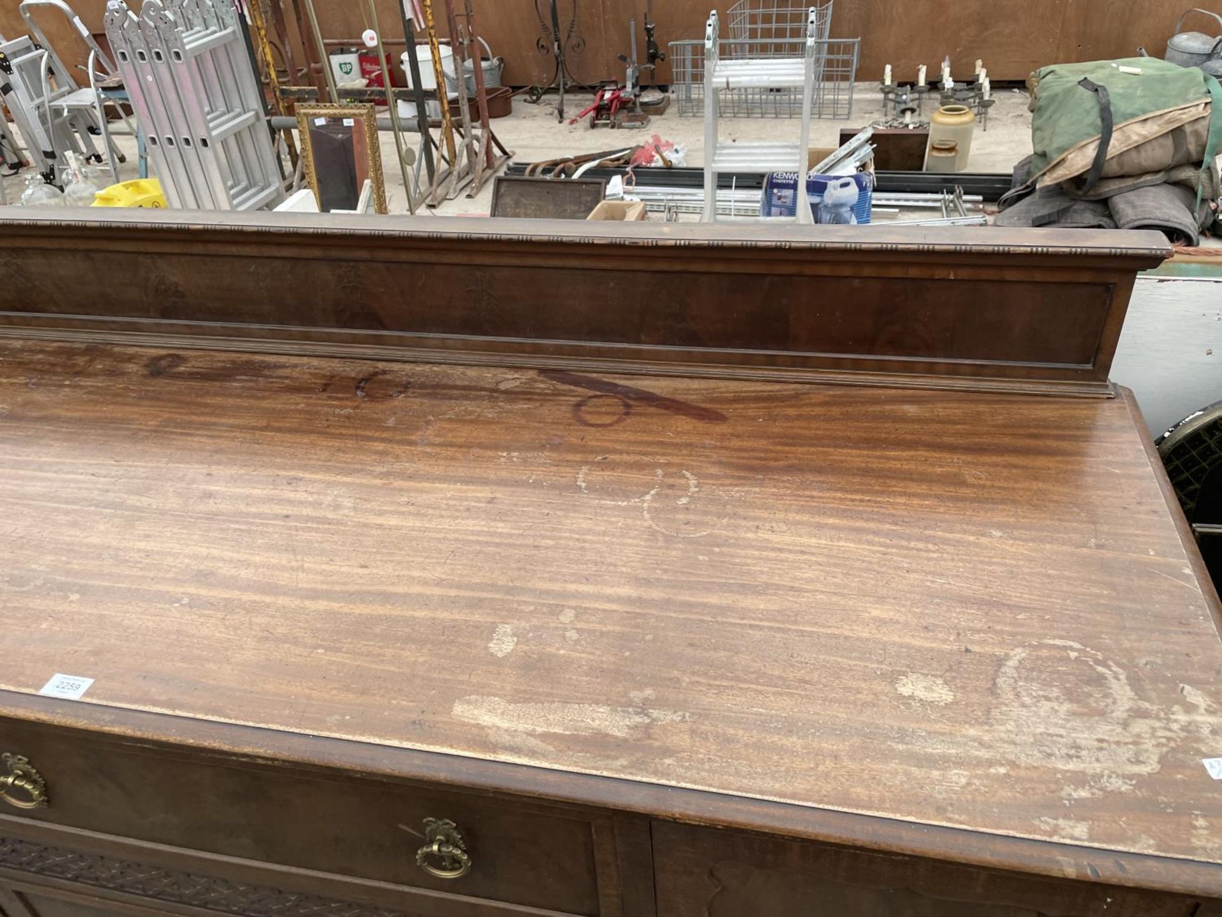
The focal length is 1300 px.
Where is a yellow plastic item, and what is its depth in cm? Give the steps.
Position in the image: (132, 195)
Opposite edges: (93, 199), (164, 195)
Size in the image = sqrt((164 - 93)**2 + (199 - 195)**2) = 71 px
Physical size ~ 18.6 cm
Distance = focal length * physical size / size in the image = 1300 * 18.6 / 71 = 340.6 cm
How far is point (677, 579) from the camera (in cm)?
170.1
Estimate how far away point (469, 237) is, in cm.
192.8
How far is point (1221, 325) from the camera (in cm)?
207.9
